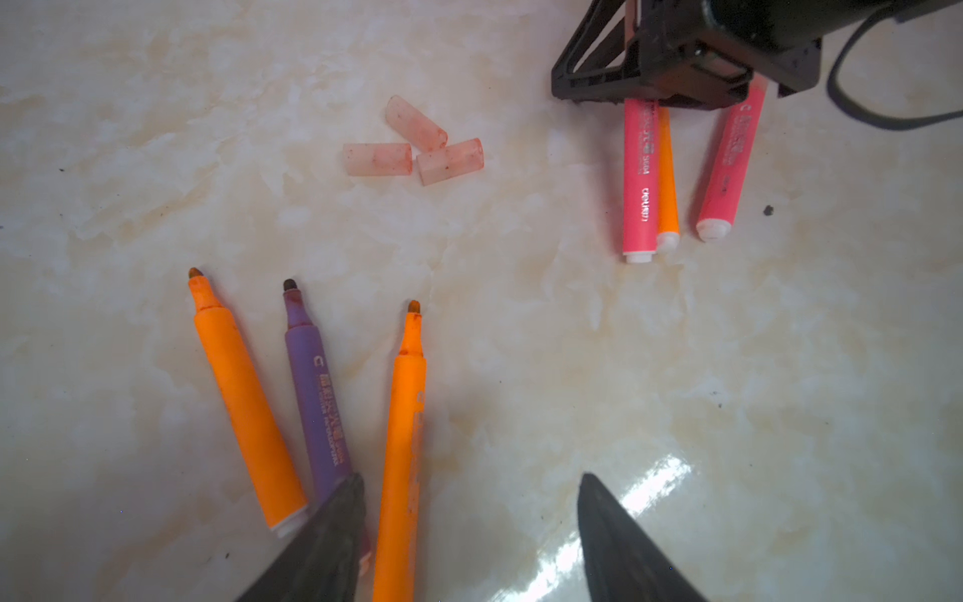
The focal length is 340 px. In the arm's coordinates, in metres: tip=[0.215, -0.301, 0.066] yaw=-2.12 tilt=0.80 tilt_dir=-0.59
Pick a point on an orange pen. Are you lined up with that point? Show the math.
Orange pen: pixel (269, 462)
Where the gripper would land if it went straight down: (460, 469)
Offset right in the picture ~ -0.079 m
Offset up in the picture ~ 0.004 m
Picture right, in the arm's axes = (cos(yaw), sin(yaw)) = (cos(-2.12), sin(-2.12)) = (-0.522, -0.853)
Picture up, in the arm's axes = (-sin(yaw), cos(yaw)) = (0.853, -0.522)
Move = offset right * picture right + offset up * picture up = -0.079 * (-0.522, -0.853) + 0.004 * (0.853, -0.522) = (0.045, 0.065) m
New position = tip + move = (0.215, -0.301) + (0.045, 0.065) = (0.260, -0.236) m
Length of the move = sqrt(0.045**2 + 0.065**2) = 0.079 m
Lined up (within 0.02 m)? 0.079 >= 0.02, so no
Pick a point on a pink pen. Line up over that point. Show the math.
Pink pen: pixel (717, 216)
Where the gripper would land if it went straight down: (460, 469)
Offset right in the picture ~ 0.134 m
Offset up in the picture ~ 0.112 m
Picture right, in the arm's axes = (cos(yaw), sin(yaw)) = (cos(-2.12), sin(-2.12)) = (-0.522, -0.853)
Picture up, in the arm's axes = (-sin(yaw), cos(yaw)) = (0.853, -0.522)
Move = offset right * picture right + offset up * picture up = 0.134 * (-0.522, -0.853) + 0.112 * (0.853, -0.522) = (0.026, -0.173) m
New position = tip + move = (0.215, -0.301) + (0.026, -0.173) = (0.241, -0.474) m
Length of the move = sqrt(0.026**2 + (-0.173)**2) = 0.175 m
Lined up before the move (within 0.02 m)? 0.175 >= 0.02, so no
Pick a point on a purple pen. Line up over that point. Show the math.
Purple pen: pixel (326, 442)
Where the gripper would land if it went straight down: (460, 469)
Offset right in the picture ~ -0.056 m
Offset up in the picture ~ 0.011 m
Picture right, in the arm's axes = (cos(yaw), sin(yaw)) = (cos(-2.12), sin(-2.12)) = (-0.522, -0.853)
Picture up, in the arm's axes = (-sin(yaw), cos(yaw)) = (0.853, -0.522)
Move = offset right * picture right + offset up * picture up = -0.056 * (-0.522, -0.853) + 0.011 * (0.853, -0.522) = (0.039, 0.042) m
New position = tip + move = (0.215, -0.301) + (0.039, 0.042) = (0.254, -0.259) m
Length of the move = sqrt(0.039**2 + 0.042**2) = 0.057 m
Lined up before the move (within 0.02 m)? 0.057 >= 0.02, so no
